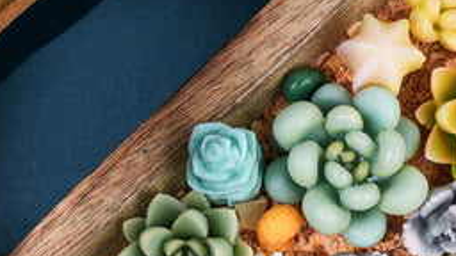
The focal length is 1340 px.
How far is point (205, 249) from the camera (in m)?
0.445
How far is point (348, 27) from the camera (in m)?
0.482
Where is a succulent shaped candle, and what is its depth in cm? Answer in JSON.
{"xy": [346, 162], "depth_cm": 44.5}
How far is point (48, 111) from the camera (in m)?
0.562
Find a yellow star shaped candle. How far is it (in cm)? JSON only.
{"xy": [380, 54], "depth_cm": 46.4}
